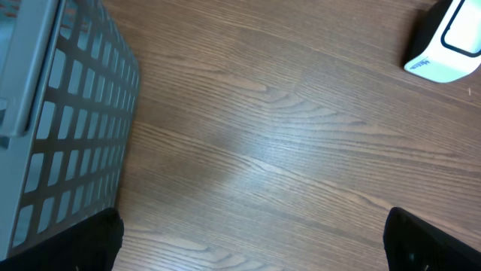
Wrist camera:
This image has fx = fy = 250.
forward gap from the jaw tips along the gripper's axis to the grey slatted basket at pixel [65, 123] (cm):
10
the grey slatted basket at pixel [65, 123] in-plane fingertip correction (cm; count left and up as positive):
+13, +0
